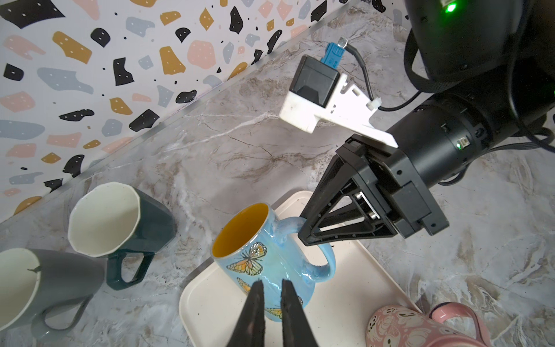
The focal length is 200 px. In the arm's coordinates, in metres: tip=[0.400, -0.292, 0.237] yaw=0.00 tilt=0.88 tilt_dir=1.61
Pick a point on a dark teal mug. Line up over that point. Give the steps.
Dark teal mug: at (120, 222)
Where the gripper would land: (277, 284)
Offset right in the picture: about -0.230 m
Offset up in the picture: about 0.077 m
Picture right, in the arm's axes = (cos(yaw), sin(yaw)) = (cos(0.00), sin(0.00)) = (1.000, 0.000)
Picture up, in the arm's axes = (-sin(yaw), cos(yaw)) = (0.000, 1.000)
Move = offset right * picture right + offset up * picture up = -0.230 * (1.000, 0.000) + 0.077 * (0.000, 1.000) = (-0.230, 0.077) m
New position = tip + move = (0.400, -0.292) + (-0.230, 0.077) = (0.170, -0.215) m
Distance to move = sqrt((-0.230)^2 + 0.077^2) = 0.243 m
Lined up to begin with (within 0.02 m)? 0.243 >= 0.02, so no
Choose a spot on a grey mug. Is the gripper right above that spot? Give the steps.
Grey mug: at (45, 288)
Where the gripper would land: (277, 284)
Offset right in the picture: about -0.267 m
Offset up in the picture: about -0.002 m
Picture right, in the arm's axes = (cos(yaw), sin(yaw)) = (cos(0.00), sin(0.00)) = (1.000, 0.000)
Picture up, in the arm's axes = (-sin(yaw), cos(yaw)) = (0.000, 1.000)
Move = offset right * picture right + offset up * picture up = -0.267 * (1.000, 0.000) + (-0.002) * (0.000, 1.000) = (-0.267, -0.002) m
New position = tip + move = (0.400, -0.292) + (-0.267, -0.002) = (0.133, -0.294) m
Distance to move = sqrt((-0.267)^2 + (-0.002)^2) = 0.267 m
Lined up (within 0.02 m)? 0.267 >= 0.02, so no
